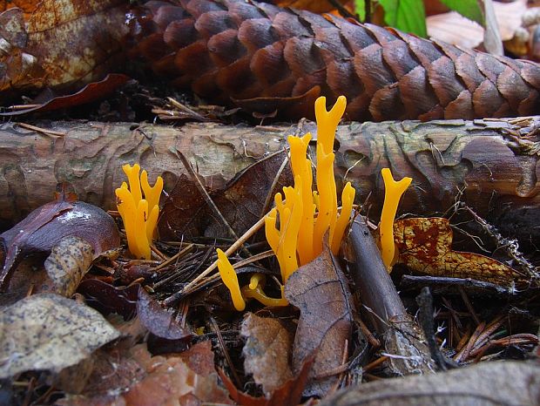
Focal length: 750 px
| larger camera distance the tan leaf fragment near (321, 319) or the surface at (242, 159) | The surface at (242, 159) |
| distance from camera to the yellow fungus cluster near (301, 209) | 7.3 inches |
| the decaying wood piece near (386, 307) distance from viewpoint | 7.5 inches |
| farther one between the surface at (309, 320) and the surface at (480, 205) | The surface at (480, 205) |
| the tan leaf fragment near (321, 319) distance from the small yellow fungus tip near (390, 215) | 1.3 inches |
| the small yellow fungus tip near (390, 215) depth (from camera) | 7.8 inches |
